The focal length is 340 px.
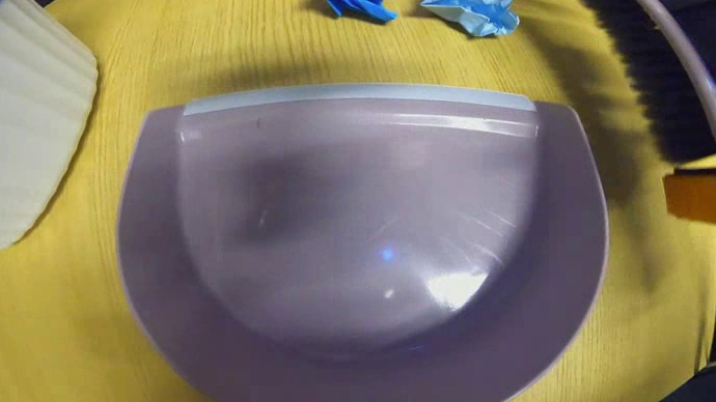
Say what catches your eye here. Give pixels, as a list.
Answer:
- yellow table (14,354)

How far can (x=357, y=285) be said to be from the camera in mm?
121

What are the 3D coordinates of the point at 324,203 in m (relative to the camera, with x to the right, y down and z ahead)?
(-0.013, 0.001, 0.128)

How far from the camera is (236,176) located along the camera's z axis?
0.130 meters

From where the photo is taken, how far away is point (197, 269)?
120 millimetres

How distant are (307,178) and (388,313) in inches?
2.63

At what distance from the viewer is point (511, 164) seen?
0.130 metres

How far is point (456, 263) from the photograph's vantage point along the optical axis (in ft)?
0.404

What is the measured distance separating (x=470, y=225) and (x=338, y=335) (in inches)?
2.81

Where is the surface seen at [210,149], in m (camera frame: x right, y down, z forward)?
(-0.062, -0.027, 0.130)

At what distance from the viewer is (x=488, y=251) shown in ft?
0.407

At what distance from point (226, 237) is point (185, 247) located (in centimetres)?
1.8

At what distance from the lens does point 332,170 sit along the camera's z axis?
0.424ft

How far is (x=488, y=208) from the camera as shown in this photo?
0.128m

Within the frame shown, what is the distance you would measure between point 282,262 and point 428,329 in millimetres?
64
